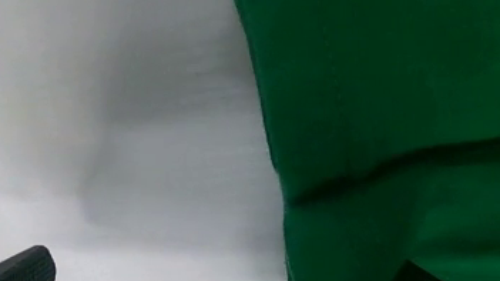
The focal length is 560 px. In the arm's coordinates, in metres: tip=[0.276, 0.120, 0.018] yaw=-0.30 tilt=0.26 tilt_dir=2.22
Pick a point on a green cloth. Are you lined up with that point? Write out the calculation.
Green cloth: at (465, 13)
Spot straight below the gripper: (217, 232)
Offset right in the picture ~ 0.047 m
Offset up in the picture ~ 0.070 m
Picture right, in the arm's axes = (cos(yaw), sin(yaw)) = (cos(-0.30), sin(-0.30)) = (0.955, -0.296)
Picture up, in the arm's axes = (-sin(yaw), cos(yaw)) = (0.296, 0.955)
Move = offset right * picture right + offset up * picture up = 0.047 * (0.955, -0.296) + 0.070 * (0.296, 0.955) = (0.066, 0.053) m
Target = tip + move = (0.276, 0.120) + (0.066, 0.053) = (0.342, 0.173) m
Distance to move = sqrt(0.066**2 + 0.053**2) = 0.085 m
Lined up (within 0.02 m)? 0.085 >= 0.02, so no
